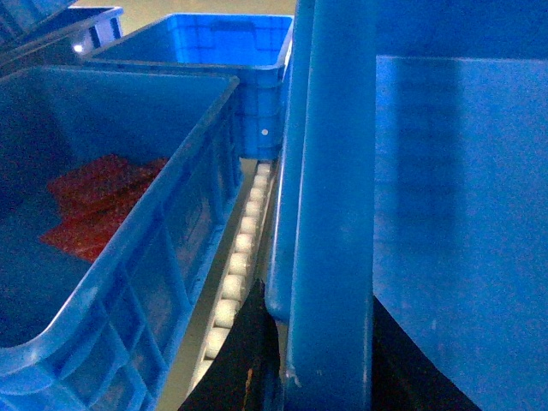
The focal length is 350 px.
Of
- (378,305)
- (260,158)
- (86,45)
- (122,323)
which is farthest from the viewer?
(86,45)

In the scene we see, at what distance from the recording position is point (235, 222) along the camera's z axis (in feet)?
1.70

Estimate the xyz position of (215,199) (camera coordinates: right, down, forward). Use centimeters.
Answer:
(-8.4, -1.6, 43.2)

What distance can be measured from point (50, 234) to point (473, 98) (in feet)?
1.58

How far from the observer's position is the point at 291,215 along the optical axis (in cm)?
7.7

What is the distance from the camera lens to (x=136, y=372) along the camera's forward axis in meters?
0.25

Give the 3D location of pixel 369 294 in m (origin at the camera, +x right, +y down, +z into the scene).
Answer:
(0.017, 0.016, 0.066)

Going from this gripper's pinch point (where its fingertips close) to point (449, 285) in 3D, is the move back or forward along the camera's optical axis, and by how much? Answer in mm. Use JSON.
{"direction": "forward", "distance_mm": 121}

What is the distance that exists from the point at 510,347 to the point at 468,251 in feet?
0.20

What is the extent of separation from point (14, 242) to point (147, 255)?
11.83 inches

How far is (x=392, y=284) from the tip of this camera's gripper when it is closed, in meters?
0.14

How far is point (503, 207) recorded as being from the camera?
23.8cm

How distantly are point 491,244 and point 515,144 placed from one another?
81mm

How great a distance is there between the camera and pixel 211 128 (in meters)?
0.37

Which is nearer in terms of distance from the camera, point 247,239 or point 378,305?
point 378,305

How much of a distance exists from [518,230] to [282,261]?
22.5 centimetres

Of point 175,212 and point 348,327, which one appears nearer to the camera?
point 348,327

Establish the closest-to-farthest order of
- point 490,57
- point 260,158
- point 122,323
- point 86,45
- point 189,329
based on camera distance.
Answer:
point 122,323 < point 490,57 < point 189,329 < point 260,158 < point 86,45

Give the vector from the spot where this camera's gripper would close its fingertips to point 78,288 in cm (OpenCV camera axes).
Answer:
(-11.9, 1.8, 8.6)

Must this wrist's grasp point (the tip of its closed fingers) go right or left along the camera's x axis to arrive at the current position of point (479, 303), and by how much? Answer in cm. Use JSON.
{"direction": "right", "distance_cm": 11.6}

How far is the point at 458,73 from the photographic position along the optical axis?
27.8 centimetres

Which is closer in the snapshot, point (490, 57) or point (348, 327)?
point (348, 327)

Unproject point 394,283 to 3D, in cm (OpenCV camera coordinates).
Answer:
(7.2, 4.6, 22.3)

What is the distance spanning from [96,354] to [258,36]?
844mm

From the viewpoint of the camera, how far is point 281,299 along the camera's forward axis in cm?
7.4

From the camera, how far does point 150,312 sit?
0.27 metres

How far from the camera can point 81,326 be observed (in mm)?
180
